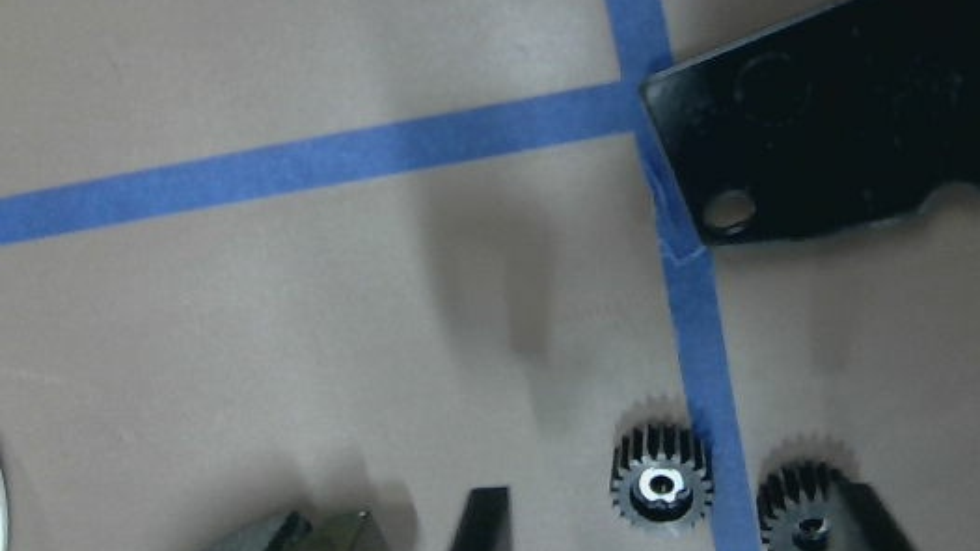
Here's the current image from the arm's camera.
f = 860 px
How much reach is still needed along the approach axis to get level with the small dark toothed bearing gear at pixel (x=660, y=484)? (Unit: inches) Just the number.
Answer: 1.0
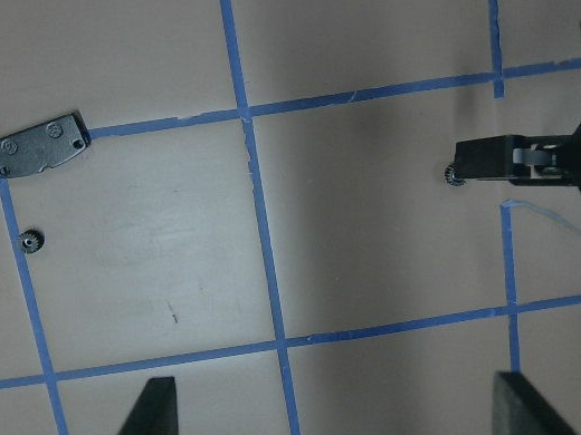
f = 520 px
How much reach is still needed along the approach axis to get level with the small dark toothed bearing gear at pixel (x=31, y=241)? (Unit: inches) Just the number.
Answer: 13.2
